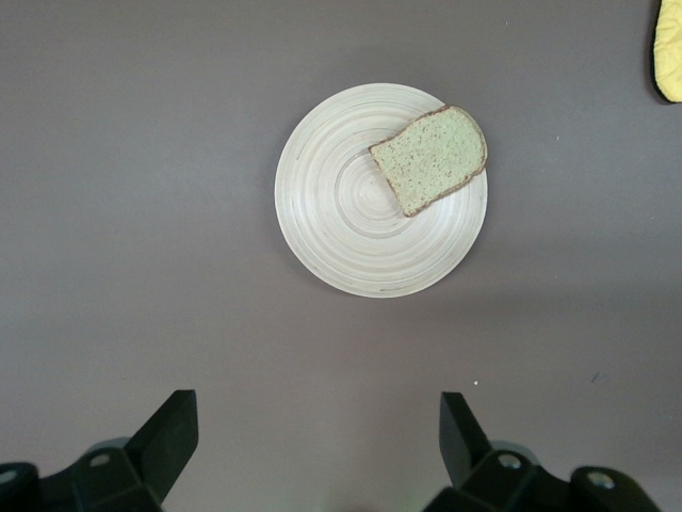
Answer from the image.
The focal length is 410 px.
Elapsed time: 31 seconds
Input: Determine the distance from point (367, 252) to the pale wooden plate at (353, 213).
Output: Approximately 6.2 centimetres.
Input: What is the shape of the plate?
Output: The plate is round.
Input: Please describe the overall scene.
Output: A slice of bread rests on a round, pale plate upon a plain grey surface. Part of a yellow item with a dark edge is visible in the upper right corner, and two black gripper parts extend into view from the bottom.
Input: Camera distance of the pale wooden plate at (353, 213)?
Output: Approximately 62.5 centimetres.
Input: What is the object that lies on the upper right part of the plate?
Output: A slice of bread
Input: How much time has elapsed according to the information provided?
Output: The elapsed time is 31 seconds.
